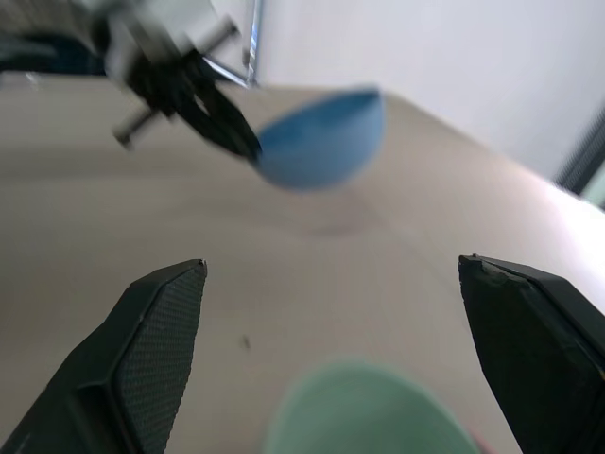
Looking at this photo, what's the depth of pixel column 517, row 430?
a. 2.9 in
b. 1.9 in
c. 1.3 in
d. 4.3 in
a
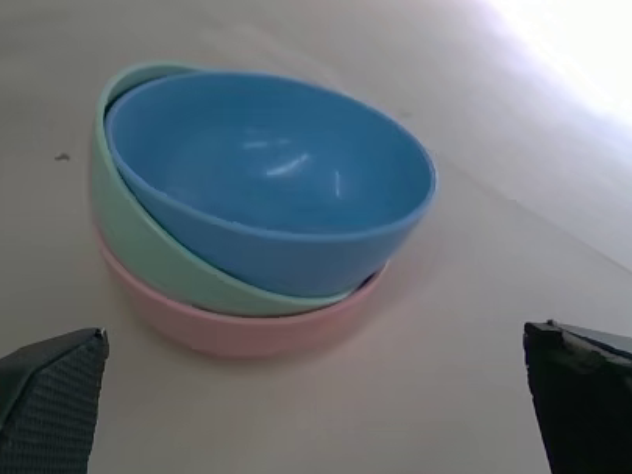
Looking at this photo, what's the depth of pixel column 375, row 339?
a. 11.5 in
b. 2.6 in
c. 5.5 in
a
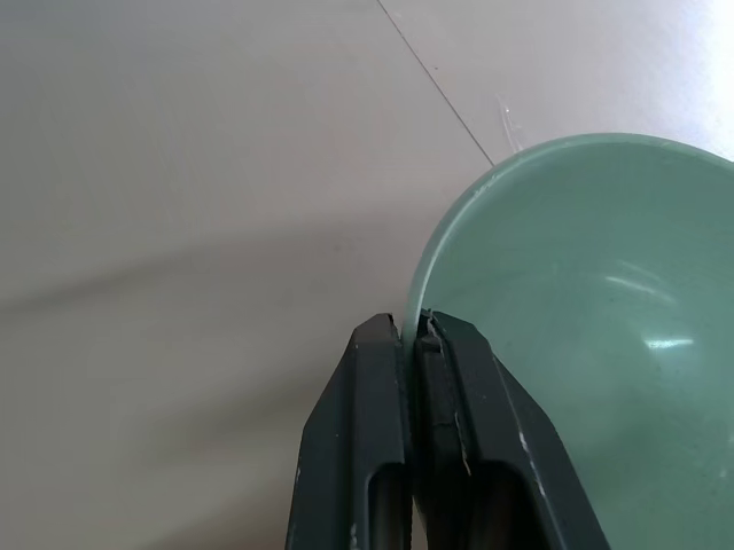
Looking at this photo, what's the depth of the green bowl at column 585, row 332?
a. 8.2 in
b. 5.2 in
b
